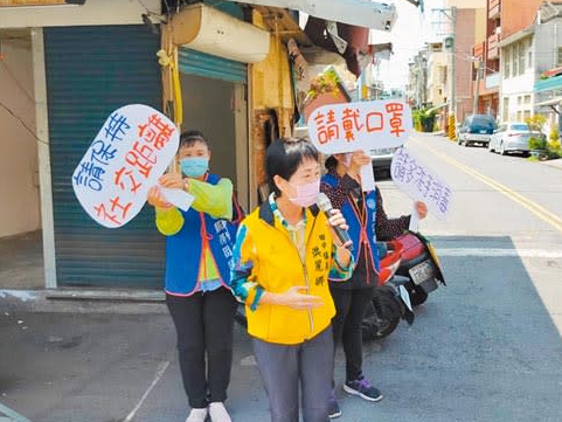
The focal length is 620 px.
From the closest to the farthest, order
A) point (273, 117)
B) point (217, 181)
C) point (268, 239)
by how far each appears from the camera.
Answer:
point (268, 239) < point (217, 181) < point (273, 117)

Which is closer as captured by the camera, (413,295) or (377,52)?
(413,295)

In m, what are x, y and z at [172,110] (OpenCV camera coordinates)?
(-0.91, -0.84, 5.15)

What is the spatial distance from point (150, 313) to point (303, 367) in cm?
314

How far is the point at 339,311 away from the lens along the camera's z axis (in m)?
3.73

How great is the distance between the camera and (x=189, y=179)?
3.35 metres

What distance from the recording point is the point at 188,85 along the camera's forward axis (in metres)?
8.59

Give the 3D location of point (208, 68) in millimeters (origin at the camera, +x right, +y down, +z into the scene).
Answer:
(-688, -1355, 5826)

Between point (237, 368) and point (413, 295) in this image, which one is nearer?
point (237, 368)

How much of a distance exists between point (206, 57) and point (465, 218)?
21.3ft

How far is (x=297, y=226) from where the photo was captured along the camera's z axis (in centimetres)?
279

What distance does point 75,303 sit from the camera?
582 centimetres

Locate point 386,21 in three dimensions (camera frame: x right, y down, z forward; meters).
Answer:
(0.70, -1.25, 4.00)

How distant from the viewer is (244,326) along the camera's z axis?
5.26 m

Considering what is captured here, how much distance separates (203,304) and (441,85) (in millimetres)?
71902

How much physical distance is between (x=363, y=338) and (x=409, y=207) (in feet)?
24.4

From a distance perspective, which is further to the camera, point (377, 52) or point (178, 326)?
point (377, 52)

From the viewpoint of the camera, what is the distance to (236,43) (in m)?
5.54

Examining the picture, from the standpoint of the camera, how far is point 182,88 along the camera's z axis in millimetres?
8514

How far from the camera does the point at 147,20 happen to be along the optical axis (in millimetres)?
4995

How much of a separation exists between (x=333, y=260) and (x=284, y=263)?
0.32 m

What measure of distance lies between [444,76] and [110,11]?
68.0 m

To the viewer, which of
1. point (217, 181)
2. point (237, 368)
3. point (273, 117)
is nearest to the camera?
point (217, 181)
